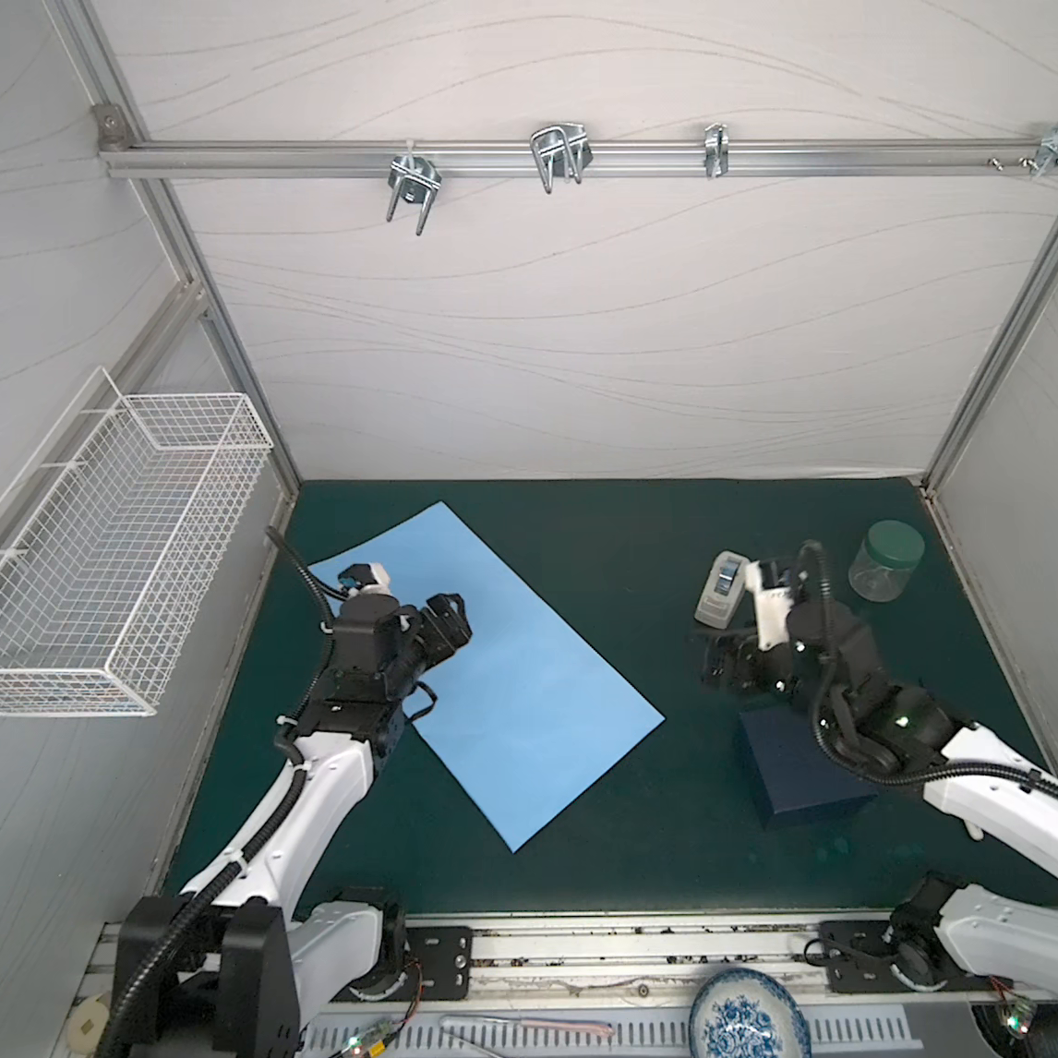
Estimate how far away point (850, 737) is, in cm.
57.6
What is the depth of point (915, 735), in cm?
54.7
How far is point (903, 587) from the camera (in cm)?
107.0
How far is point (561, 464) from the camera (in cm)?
124.1
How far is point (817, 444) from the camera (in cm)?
123.0
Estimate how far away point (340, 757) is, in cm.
56.4
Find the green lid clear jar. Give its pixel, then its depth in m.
(882, 568), 1.028 m
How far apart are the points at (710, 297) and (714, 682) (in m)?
0.574
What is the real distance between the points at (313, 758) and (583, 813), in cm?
41.6
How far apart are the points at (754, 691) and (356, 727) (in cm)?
39.3
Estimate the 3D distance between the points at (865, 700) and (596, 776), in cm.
41.4
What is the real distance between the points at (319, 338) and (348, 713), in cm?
66.0
